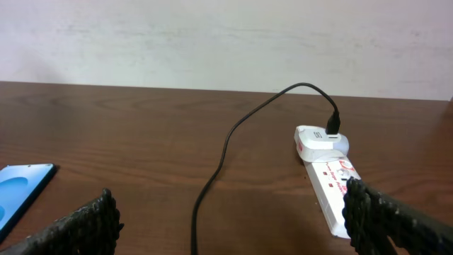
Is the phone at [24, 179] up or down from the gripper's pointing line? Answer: down
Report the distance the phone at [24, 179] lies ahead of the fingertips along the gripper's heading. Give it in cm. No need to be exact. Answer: 18 centimetres
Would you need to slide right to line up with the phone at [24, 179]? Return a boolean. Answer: false
